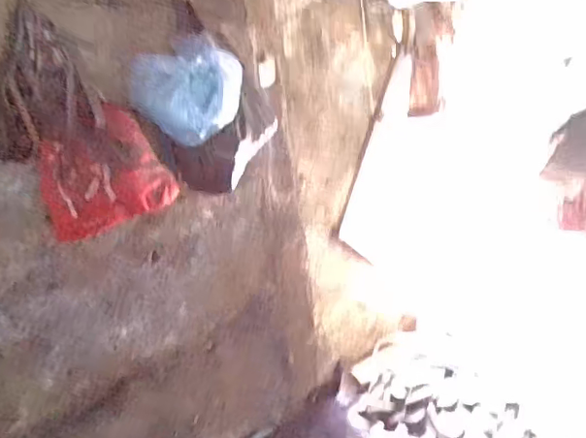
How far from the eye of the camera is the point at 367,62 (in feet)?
7.52

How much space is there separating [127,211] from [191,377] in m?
0.86

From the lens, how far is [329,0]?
2129 millimetres

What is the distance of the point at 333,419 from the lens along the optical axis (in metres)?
2.23

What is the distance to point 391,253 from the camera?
8.160 ft

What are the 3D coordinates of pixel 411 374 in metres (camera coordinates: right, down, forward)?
(0.500, 0.655, 2.373)

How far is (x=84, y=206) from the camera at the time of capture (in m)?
1.46

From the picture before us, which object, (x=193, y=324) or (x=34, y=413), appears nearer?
(x=34, y=413)

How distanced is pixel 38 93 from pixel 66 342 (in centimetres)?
76.0

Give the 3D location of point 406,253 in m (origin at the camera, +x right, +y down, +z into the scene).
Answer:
(0.499, 0.152, 2.493)

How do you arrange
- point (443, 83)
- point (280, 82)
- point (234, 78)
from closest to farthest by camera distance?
point (234, 78)
point (280, 82)
point (443, 83)

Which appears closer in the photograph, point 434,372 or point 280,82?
point 280,82

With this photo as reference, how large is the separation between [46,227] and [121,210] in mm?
267

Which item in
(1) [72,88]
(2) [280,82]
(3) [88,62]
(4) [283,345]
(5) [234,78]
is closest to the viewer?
(1) [72,88]

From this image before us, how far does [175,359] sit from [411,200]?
123.9 centimetres

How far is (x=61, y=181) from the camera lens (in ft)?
4.62

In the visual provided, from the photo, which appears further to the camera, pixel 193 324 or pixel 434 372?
pixel 434 372

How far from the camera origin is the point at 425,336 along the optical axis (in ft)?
8.12

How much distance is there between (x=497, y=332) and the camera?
7.933 ft

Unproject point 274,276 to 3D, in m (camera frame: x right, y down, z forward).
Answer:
(-0.073, 0.221, 2.165)

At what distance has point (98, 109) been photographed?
1390 millimetres

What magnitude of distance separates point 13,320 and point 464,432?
1.62 m

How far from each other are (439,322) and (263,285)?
0.86m
